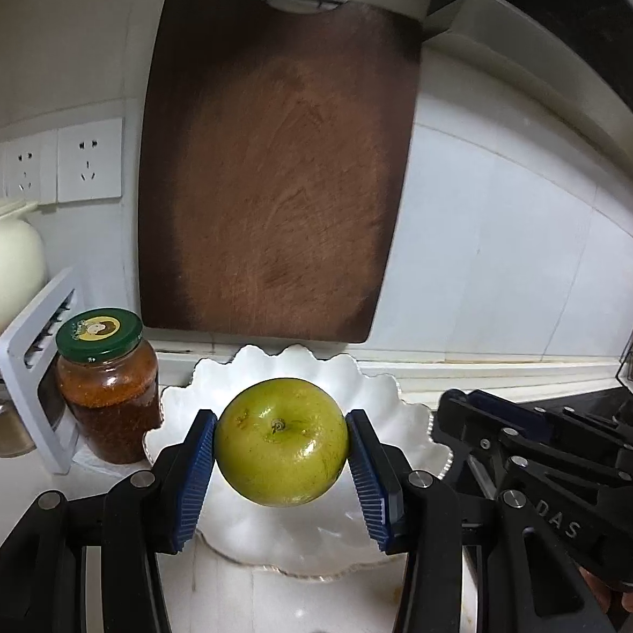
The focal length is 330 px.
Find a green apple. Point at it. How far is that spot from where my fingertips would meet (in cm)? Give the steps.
Where the fingertips would meet: at (280, 418), depth: about 13.1 cm
Green apple: at (282, 431), depth: about 9.9 cm
Forward = object depth - fingertip depth = 9.9 - 13.1 = -3.2 cm
Right of the fingertips: about 0.1 cm
Down from the fingertips: about -0.4 cm
Total distance = sqrt(forward^2 + right^2 + down^2) = sqrt((-3.2)^2 + 0.1^2 + (-0.4)^2) = 3.2 cm
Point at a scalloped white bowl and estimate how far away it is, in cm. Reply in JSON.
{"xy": [321, 538], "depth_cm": 25.2}
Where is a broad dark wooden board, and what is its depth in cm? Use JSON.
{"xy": [277, 131], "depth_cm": 26.9}
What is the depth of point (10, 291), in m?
0.232
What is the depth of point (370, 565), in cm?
18.5
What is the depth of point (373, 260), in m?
0.338
